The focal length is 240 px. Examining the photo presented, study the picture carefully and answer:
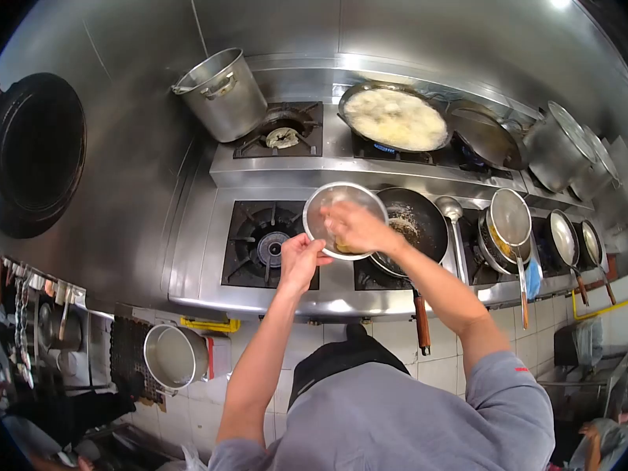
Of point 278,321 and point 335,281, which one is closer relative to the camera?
point 278,321

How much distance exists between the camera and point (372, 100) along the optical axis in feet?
2.459

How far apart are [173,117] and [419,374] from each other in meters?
1.819

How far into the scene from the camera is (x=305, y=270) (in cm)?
40.8

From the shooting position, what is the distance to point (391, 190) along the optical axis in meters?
0.765

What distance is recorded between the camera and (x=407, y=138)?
654 mm

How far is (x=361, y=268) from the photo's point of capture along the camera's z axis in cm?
70.0

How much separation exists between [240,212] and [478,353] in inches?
30.19

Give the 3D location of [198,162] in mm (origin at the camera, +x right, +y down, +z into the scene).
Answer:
(-453, -287, 839)

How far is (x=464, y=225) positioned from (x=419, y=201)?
0.820ft

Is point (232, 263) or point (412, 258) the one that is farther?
point (232, 263)

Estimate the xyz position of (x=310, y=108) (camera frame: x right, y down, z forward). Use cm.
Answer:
(-1.8, -47.7, 81.5)

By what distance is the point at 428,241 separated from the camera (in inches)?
28.32

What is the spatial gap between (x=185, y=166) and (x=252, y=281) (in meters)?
0.493

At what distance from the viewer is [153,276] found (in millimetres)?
621

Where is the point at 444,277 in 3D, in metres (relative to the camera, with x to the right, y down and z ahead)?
(0.216, 0.069, 0.354)

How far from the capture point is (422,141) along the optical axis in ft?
2.130

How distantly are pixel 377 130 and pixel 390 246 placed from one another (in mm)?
437

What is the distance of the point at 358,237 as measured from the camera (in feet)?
1.436

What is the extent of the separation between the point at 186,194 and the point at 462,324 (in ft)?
2.971

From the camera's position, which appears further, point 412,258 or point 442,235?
point 442,235
